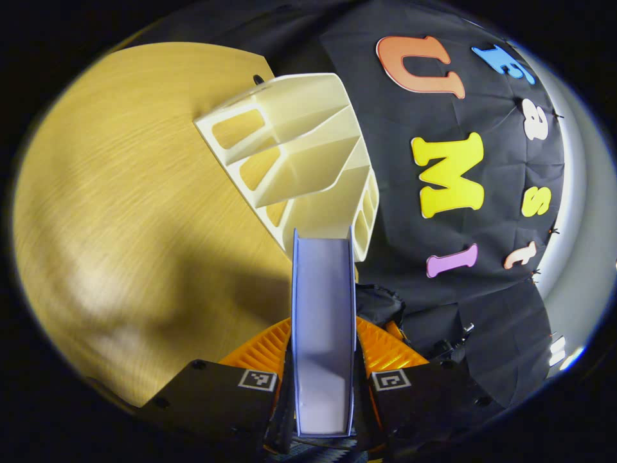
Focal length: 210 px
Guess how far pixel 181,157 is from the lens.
Approx. 7.4in.
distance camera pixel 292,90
Approx. 11.5in.
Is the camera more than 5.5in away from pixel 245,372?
No.
